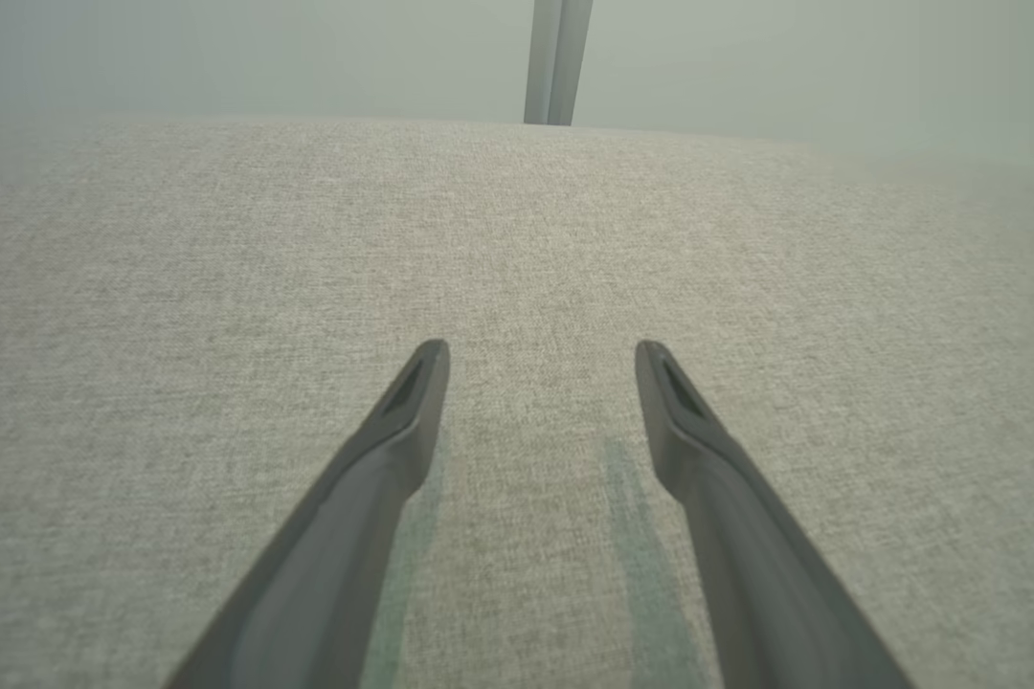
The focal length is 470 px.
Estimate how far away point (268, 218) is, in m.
0.172
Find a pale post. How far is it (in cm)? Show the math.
Pixel: (559, 57)
Edge pixels: (528, 57), (581, 64)
Size in pixels = √((581 - 528)² + (64 - 57)²) = 53 px
Real size ≈ 6.4 cm
Distance from the camera = focal length · real size / size in pixels = 470 · 6.4 / 53 = 56.8 cm
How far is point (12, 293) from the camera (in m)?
0.131
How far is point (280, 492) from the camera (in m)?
0.101
